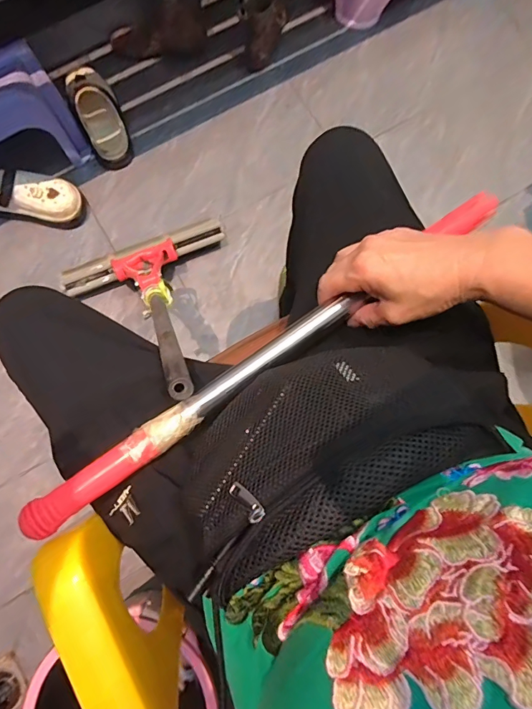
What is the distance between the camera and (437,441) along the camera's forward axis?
0.30 meters

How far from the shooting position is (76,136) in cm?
102.1

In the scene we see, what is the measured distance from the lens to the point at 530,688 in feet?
0.49

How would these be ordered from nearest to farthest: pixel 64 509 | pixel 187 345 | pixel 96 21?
pixel 64 509
pixel 187 345
pixel 96 21

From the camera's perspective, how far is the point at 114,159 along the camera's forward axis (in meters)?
1.04

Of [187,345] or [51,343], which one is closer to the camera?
[51,343]

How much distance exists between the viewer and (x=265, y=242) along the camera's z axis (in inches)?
42.59

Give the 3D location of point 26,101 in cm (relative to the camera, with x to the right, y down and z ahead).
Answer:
(-51.6, -53.9, 91.1)

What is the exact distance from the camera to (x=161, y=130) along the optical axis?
110.7 cm

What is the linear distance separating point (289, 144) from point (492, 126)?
56.6cm

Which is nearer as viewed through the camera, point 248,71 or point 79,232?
point 79,232

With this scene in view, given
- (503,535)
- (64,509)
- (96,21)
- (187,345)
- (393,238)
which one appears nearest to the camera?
(503,535)

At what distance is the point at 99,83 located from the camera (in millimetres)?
1071

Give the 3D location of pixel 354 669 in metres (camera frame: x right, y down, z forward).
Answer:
(0.036, 0.129, 0.168)

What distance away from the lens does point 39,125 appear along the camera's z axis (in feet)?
3.10

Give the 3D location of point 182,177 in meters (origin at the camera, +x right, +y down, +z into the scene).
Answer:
(-0.214, -0.441, 1.090)

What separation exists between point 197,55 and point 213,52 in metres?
0.04

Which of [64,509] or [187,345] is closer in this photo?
[64,509]

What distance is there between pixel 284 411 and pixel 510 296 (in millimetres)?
186

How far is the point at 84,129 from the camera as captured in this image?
3.435 ft

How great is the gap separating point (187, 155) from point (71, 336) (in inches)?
33.47

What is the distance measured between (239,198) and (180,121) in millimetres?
294

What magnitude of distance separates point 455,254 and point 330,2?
1303 millimetres
